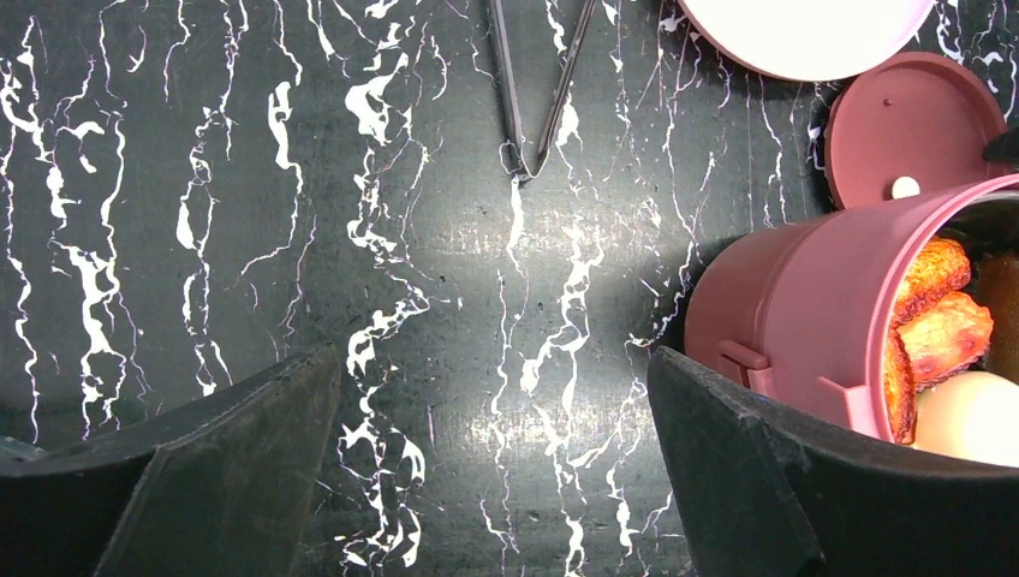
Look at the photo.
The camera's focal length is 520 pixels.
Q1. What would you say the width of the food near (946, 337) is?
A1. 3 cm

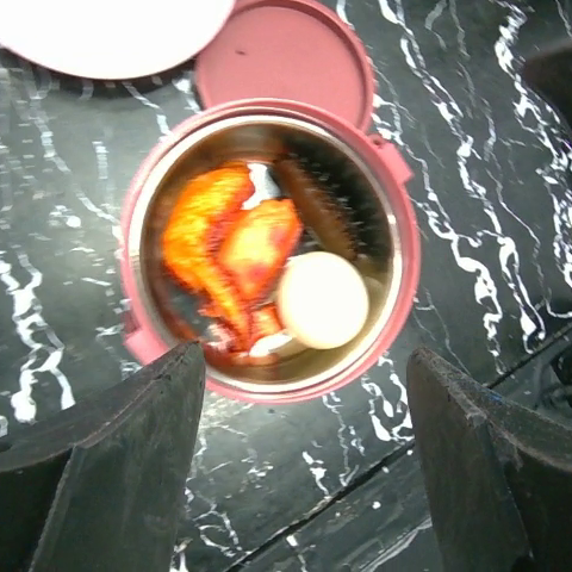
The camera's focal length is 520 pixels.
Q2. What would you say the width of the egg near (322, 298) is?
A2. 5 cm

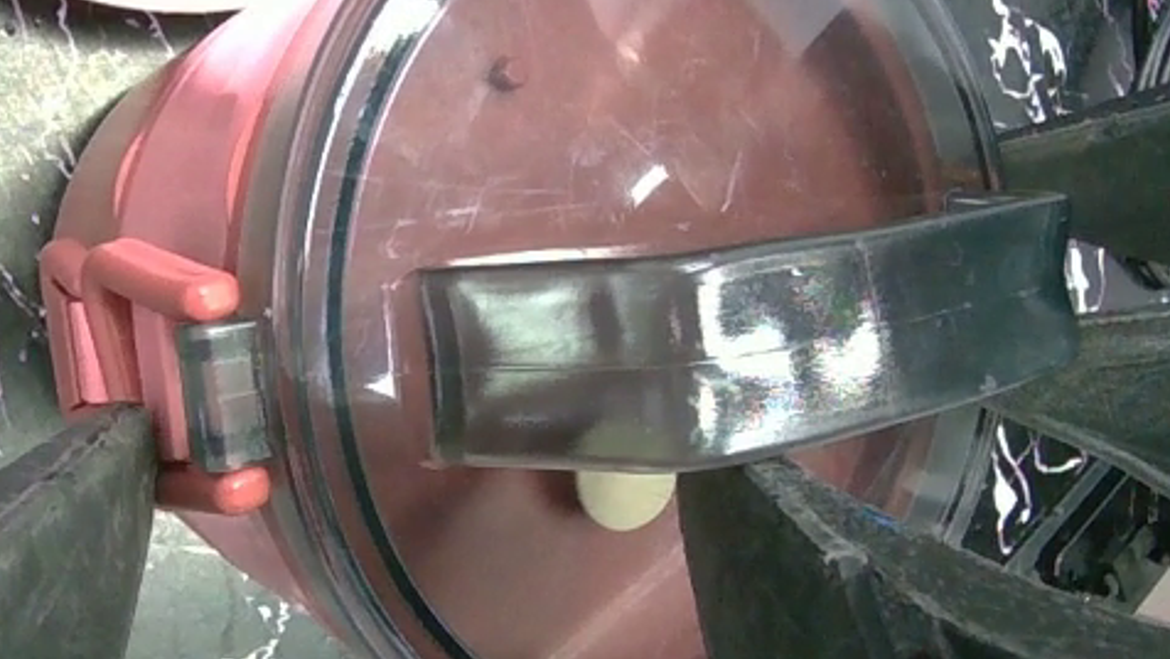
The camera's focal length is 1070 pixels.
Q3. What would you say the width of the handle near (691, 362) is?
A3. 2 cm

